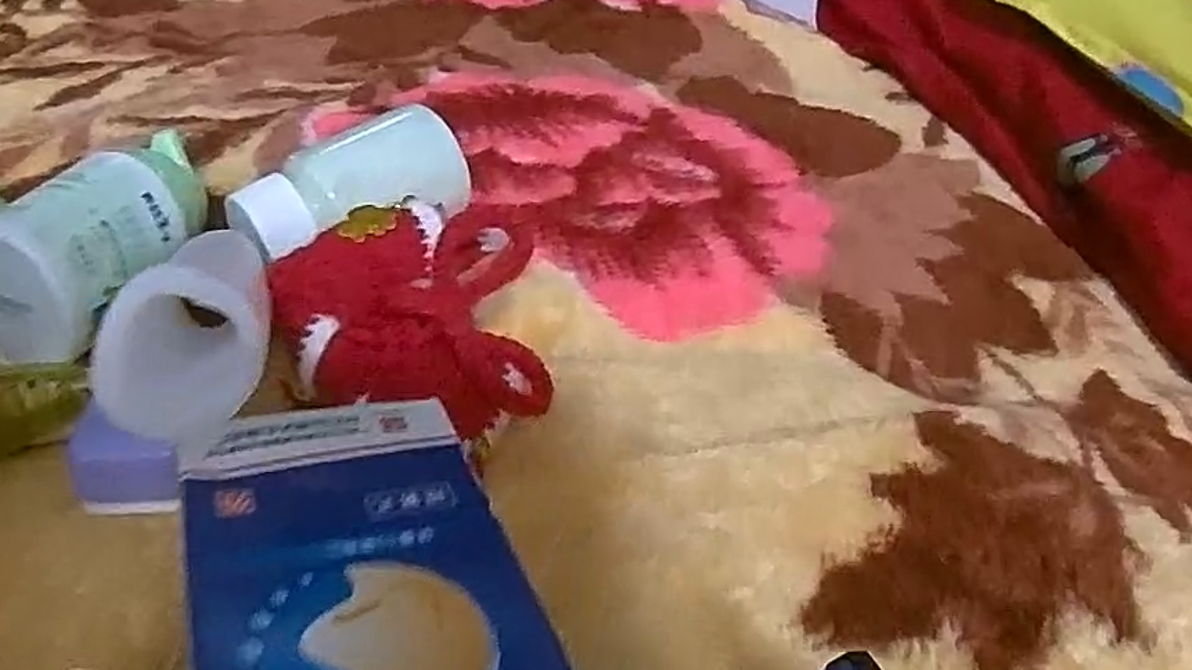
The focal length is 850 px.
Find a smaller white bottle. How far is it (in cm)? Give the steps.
Pixel: (403, 155)
Edge pixels: (227, 212), (462, 151)
Apparent size = √((462 - 227)² + (212 - 151)²) = 243 px
Real size ≈ 7.3 cm
Distance from the camera = focal length · real size / apparent size = 850 · 7.3 / 243 = 25.5 cm
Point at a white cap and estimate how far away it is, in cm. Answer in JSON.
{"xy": [272, 212], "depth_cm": 23.3}
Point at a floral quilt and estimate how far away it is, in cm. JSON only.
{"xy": [849, 406], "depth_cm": 23.1}
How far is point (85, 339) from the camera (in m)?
0.21
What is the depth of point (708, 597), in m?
0.16
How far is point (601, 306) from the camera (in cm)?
26.5
